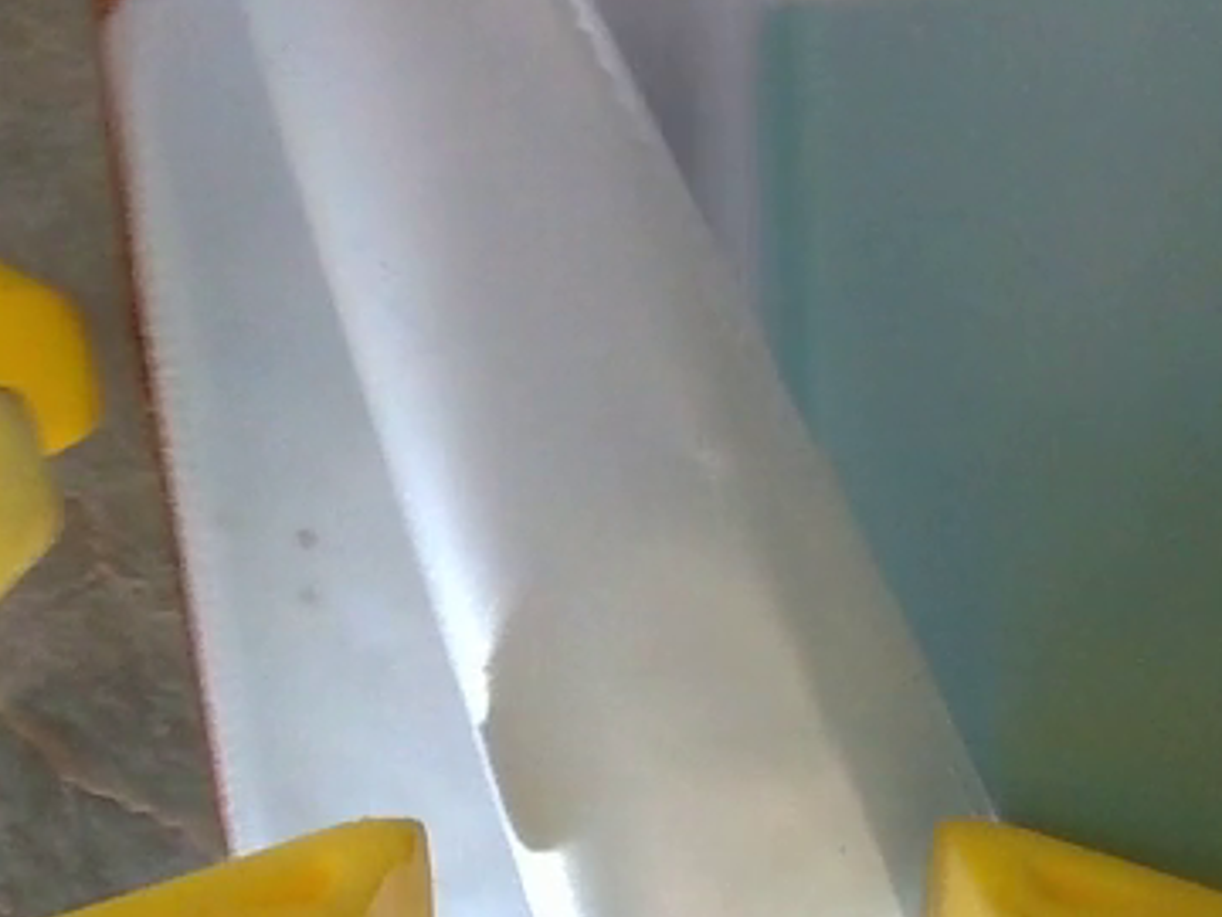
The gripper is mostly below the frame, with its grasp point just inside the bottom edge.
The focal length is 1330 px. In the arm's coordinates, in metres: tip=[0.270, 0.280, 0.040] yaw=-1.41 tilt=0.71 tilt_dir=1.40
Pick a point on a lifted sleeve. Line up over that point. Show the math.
Lifted sleeve: at (599, 602)
Spot straight below the gripper: (705, 864)
Error right in the picture ≈ -0.008 m
Error up in the picture ≈ 0.019 m
Picture right, in the arm's axes = (cos(yaw), sin(yaw)) = (cos(-1.41), sin(-1.41)) = (0.160, -0.987)
Picture up, in the arm's axes = (-sin(yaw), cos(yaw)) = (0.987, 0.160)
Move = error right * picture right + error up * picture up = -0.008 * (0.160, -0.987) + 0.019 * (0.987, 0.160) = (0.017, 0.011) m
Goal = tip + move = (0.270, 0.280) + (0.017, 0.011) = (0.287, 0.291) m
Distance to move = sqrt(0.017^2 + 0.011^2) = 0.02025 m
Lined up to begin with (within 0.02 m)? 0.02025 >= 0.02, so no
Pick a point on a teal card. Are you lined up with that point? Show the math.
Teal card: at (1033, 361)
Spot straight below the gripper: (705, 864)
Error right in the picture ≈ 0.017 m
Error up in the picture ≈ 0.037 m
Picture right, in the arm's axes = (cos(yaw), sin(yaw)) = (cos(-1.41), sin(-1.41)) = (0.160, -0.987)
Picture up, in the arm's axes = (-sin(yaw), cos(yaw)) = (0.987, 0.160)
Move = error right * picture right + error up * picture up = 0.017 * (0.160, -0.987) + 0.037 * (0.987, 0.160) = (0.039, -0.011) m
Goal = tip + move = (0.270, 0.280) + (0.039, -0.011) = (0.309, 0.269) m
Distance to move = sqrt(0.039^2 + (-0.011)^2) = 0.041 m
Lined up (within 0.02 m)? 0.041 >= 0.02, so no
